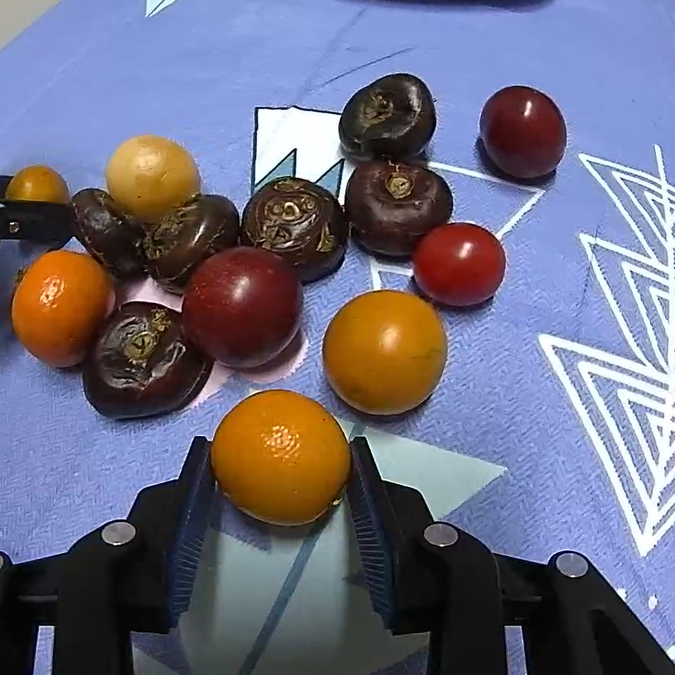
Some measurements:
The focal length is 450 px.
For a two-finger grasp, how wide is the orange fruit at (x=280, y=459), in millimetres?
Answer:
It measures about 34 millimetres.
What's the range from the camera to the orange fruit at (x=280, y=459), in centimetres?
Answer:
About 10.2 centimetres from the camera.
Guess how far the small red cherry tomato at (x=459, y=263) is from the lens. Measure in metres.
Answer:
Close to 0.134 metres.
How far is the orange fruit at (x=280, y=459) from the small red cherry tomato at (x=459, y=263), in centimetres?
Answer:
I'd say 8.3 centimetres.
